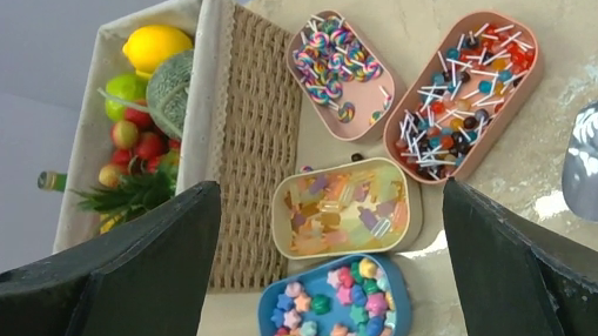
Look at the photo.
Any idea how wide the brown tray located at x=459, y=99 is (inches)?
4.2in.

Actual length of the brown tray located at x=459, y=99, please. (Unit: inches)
7.5in.

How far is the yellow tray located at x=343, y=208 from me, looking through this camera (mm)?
565mm.

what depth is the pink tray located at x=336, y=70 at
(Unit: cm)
60.0cm.

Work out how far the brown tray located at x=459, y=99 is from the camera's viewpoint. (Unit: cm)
50.7cm.

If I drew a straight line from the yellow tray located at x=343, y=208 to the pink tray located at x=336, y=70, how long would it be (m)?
0.178m.

